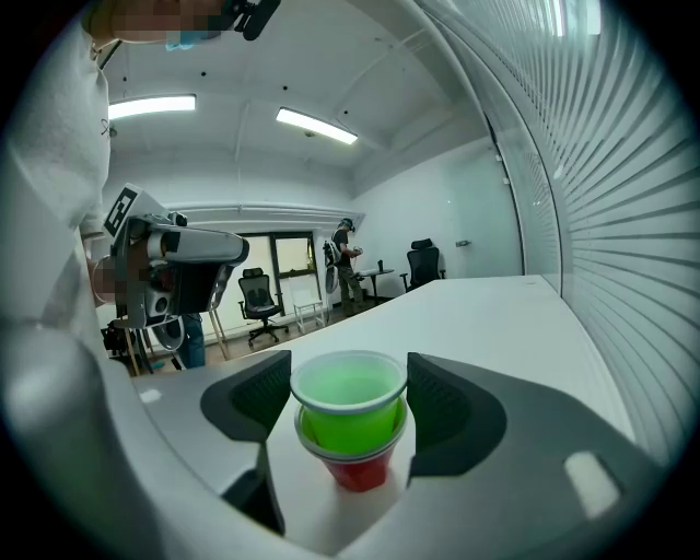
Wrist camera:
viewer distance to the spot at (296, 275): 366 cm
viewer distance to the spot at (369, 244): 392 cm
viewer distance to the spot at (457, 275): 243 cm
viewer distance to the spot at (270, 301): 277 cm
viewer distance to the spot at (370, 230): 382 cm
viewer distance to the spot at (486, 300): 48 cm
